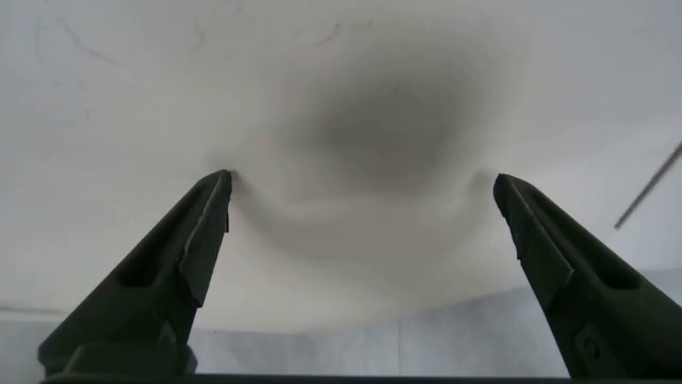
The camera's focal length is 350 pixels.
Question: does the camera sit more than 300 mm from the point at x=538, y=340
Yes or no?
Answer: yes

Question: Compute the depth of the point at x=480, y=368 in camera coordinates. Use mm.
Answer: 559 mm

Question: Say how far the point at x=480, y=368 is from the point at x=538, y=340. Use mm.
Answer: 102 mm

